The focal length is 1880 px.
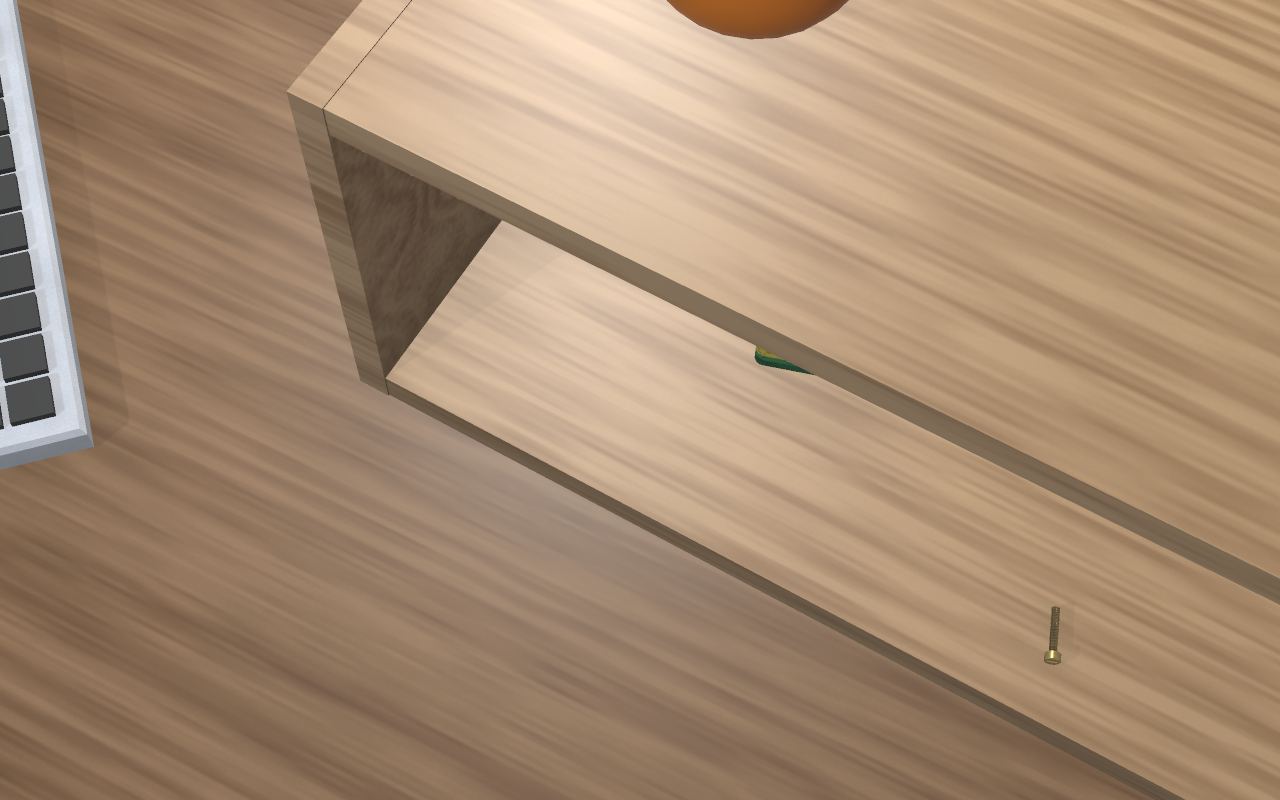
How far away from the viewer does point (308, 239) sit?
746 mm

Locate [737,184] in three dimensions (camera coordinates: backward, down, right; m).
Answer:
(-0.546, -0.062, 0.028)

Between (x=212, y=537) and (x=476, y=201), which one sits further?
(x=212, y=537)

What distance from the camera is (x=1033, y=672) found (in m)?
0.648

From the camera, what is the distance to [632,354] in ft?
2.320

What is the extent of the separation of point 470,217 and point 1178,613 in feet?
0.961

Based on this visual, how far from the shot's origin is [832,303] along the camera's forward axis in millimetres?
527

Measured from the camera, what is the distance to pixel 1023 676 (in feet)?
2.124

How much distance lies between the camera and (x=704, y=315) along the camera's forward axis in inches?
21.12

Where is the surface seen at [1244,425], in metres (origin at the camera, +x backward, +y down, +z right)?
(-0.509, 0.007, 0.163)

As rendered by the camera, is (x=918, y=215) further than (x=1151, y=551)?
No

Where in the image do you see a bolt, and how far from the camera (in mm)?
(1053, 642), 649 mm

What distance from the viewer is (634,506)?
2.222 ft

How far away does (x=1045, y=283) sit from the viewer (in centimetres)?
53.0

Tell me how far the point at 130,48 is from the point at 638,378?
270mm

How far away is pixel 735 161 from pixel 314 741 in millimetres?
253

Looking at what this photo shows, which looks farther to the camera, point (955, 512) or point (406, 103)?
point (955, 512)

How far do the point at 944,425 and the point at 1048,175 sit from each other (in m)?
0.087
